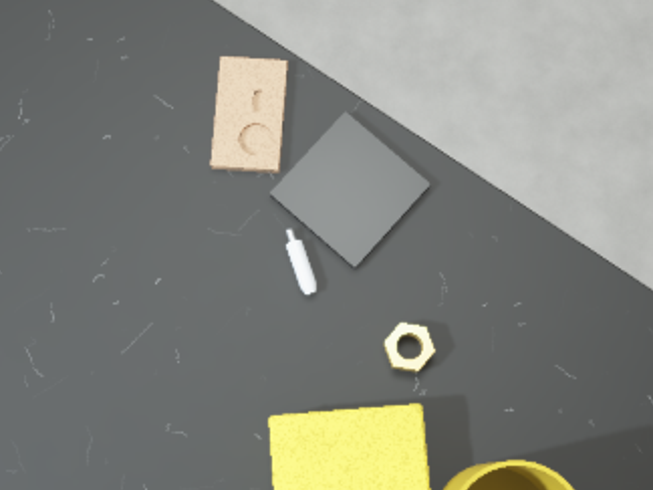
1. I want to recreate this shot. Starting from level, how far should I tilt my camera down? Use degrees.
77 degrees.
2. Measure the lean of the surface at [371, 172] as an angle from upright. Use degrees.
90 degrees.
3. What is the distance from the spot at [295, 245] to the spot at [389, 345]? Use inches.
4.1 inches.
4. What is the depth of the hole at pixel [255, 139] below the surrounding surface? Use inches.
0.2 inches.
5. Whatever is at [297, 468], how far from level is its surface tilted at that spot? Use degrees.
0 degrees.
